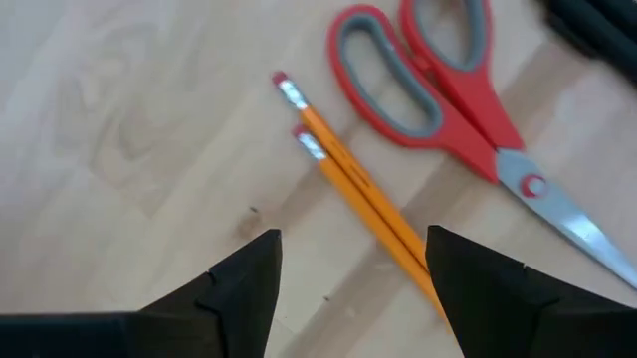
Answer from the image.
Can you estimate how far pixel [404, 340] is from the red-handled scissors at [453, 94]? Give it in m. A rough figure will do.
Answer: 0.12 m
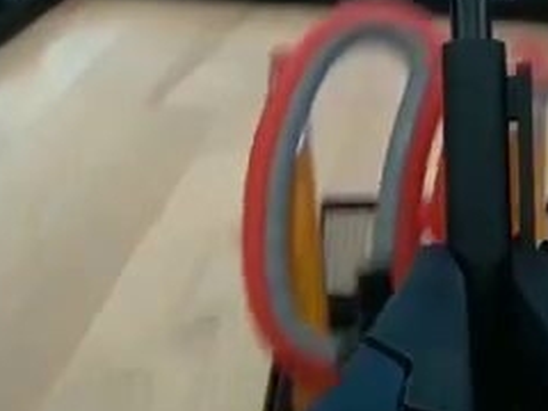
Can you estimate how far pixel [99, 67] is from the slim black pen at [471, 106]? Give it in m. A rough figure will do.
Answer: 0.39 m
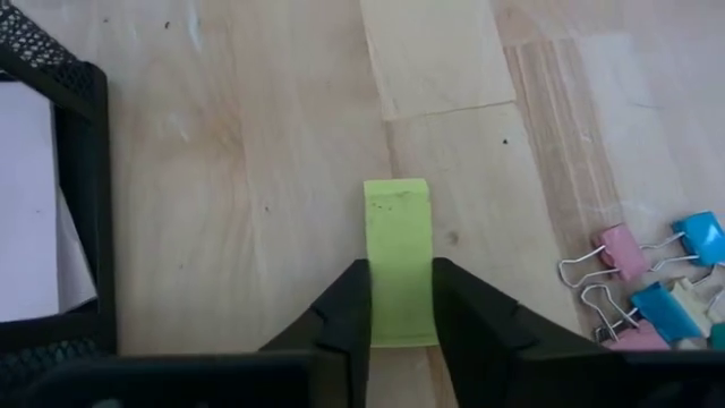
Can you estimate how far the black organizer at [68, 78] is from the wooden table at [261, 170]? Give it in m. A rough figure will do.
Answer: 0.06 m
